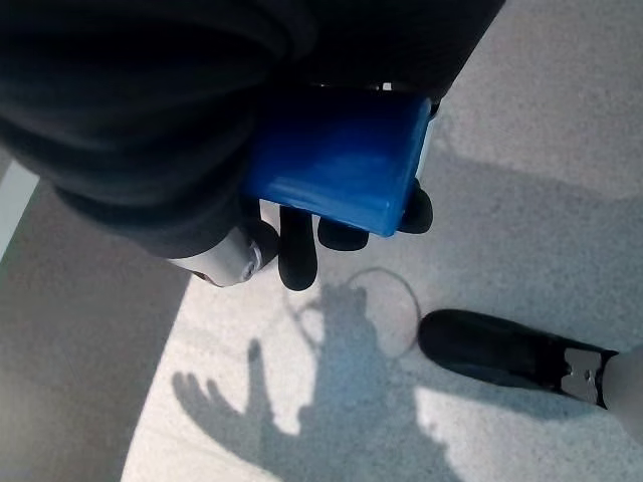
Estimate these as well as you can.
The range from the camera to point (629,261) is 37 cm.
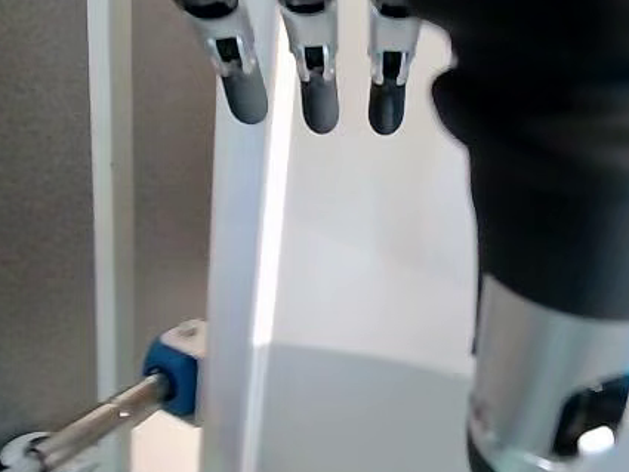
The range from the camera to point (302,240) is 20 cm.
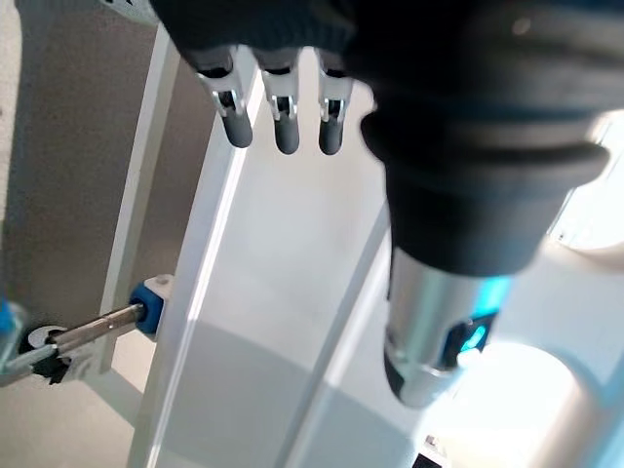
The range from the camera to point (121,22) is 51 cm.
